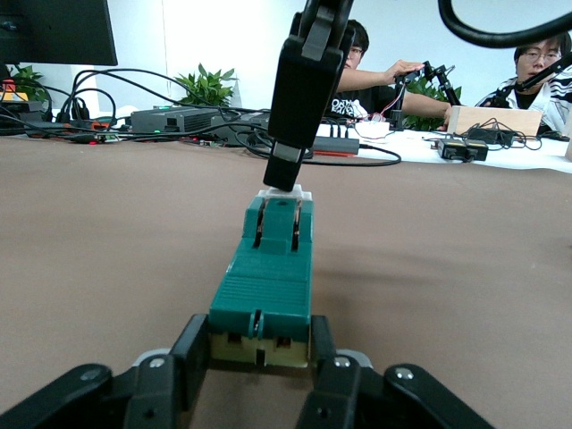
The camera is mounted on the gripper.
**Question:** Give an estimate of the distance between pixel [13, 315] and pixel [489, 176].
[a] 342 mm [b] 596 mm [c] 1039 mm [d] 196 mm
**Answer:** b

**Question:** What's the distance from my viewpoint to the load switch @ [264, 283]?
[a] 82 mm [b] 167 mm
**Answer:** b

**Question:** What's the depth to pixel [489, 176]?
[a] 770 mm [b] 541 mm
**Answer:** b

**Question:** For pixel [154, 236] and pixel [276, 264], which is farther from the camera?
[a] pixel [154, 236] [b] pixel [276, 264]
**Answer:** a

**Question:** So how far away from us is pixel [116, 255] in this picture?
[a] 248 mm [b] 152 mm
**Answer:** a

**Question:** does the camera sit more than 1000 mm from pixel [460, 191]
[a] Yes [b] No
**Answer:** b

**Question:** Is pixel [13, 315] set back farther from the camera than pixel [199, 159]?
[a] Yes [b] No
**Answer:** b

